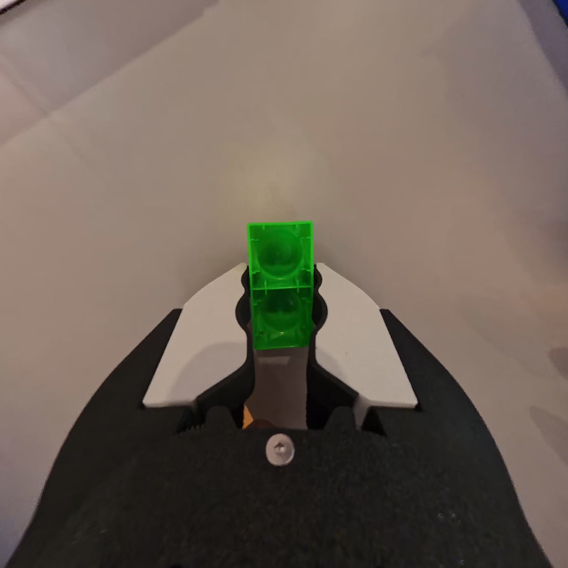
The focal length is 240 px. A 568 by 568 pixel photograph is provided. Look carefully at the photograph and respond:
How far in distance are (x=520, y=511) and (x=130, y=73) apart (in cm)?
25.0

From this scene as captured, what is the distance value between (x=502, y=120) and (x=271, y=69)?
0.554 ft

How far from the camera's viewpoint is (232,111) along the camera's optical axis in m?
0.16

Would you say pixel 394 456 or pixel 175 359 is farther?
pixel 175 359

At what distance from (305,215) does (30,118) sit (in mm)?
180

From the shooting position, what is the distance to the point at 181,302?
0.15 metres

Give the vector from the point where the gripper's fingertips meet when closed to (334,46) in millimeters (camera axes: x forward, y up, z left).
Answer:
(19, 153, -35)

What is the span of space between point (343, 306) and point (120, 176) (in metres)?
0.16

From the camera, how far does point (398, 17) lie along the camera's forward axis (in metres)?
0.17

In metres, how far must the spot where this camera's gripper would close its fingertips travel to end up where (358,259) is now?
0.06

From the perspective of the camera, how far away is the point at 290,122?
16.1 cm

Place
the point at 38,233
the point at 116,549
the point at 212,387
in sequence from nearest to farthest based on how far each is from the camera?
the point at 116,549, the point at 212,387, the point at 38,233

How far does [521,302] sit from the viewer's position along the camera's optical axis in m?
0.17

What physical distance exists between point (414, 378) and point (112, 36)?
9.78 inches

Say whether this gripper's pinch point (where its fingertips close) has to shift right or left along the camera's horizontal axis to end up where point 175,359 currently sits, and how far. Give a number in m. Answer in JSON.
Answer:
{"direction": "left", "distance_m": 0.032}

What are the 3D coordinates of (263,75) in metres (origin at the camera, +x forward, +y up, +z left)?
(0.159, 0.139, 0.014)

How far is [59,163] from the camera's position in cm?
14.8

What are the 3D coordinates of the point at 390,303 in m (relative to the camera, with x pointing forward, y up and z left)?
(0.166, -0.014, -0.074)

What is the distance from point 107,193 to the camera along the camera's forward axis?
15.1 centimetres

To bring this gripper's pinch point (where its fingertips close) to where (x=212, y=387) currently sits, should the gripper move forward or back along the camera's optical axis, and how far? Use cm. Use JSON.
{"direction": "back", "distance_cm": 7.9}

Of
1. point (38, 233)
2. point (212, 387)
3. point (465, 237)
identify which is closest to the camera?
point (212, 387)

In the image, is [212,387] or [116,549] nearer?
[116,549]

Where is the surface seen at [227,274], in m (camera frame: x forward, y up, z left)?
(0.114, 0.004, 0.027)

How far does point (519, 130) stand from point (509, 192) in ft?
0.15

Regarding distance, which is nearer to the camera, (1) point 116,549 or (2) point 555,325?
(1) point 116,549

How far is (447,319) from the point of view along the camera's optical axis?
16.9 centimetres

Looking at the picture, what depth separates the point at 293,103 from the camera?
0.16 meters
